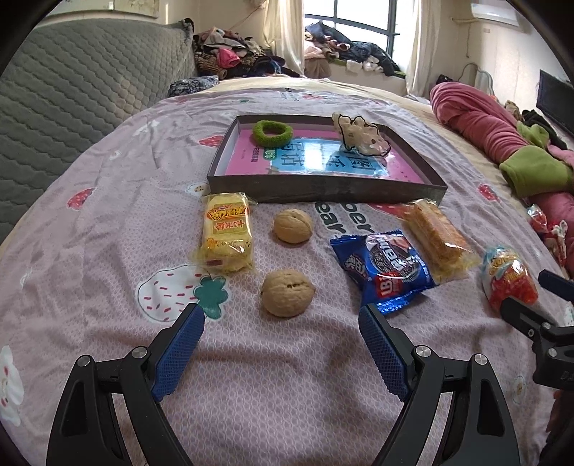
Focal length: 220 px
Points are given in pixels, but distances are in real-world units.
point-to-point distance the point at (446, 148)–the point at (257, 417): 65 centimeters.
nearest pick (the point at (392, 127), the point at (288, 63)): The point at (392, 127).
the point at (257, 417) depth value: 10 centimeters.
